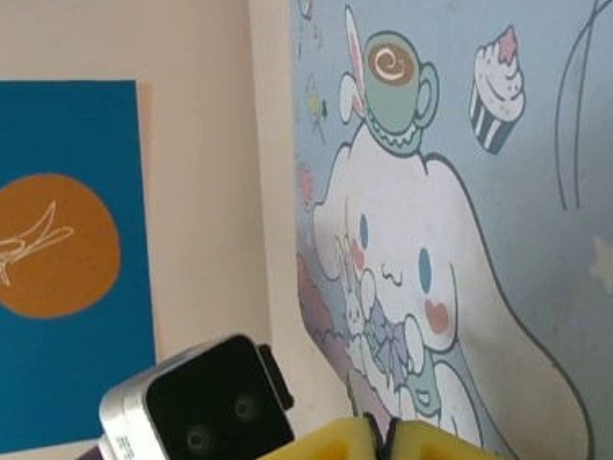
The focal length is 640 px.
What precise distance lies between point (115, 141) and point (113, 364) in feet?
0.85

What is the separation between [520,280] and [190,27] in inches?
30.88

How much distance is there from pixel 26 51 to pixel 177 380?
2.253 ft

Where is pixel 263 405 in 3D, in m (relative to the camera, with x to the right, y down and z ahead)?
(-0.013, 0.053, 0.199)

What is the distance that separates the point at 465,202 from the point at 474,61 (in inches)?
0.80

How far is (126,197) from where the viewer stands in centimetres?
78.1

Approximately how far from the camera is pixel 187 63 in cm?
80.1

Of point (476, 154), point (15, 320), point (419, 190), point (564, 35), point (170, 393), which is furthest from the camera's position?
point (15, 320)

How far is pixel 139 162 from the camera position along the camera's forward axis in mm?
786

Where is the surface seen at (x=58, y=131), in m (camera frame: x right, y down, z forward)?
(-0.282, -0.113, 0.768)

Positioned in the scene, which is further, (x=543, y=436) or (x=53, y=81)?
(x=53, y=81)

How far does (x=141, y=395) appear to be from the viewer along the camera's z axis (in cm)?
18.0

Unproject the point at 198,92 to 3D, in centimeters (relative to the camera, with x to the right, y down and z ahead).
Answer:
(-13.0, -16.8, 80.2)

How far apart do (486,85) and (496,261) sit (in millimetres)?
24

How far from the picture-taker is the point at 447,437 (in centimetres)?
8.2

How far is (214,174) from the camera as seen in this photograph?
803mm

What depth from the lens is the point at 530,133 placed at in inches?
2.97

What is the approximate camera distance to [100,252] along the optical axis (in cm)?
77.3

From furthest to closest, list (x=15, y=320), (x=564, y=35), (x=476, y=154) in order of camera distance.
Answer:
(x=15, y=320) > (x=476, y=154) > (x=564, y=35)

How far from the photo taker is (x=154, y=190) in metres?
0.79

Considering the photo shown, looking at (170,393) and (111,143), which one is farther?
(111,143)

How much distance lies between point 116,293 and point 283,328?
0.747 feet

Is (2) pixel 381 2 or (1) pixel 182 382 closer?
(2) pixel 381 2
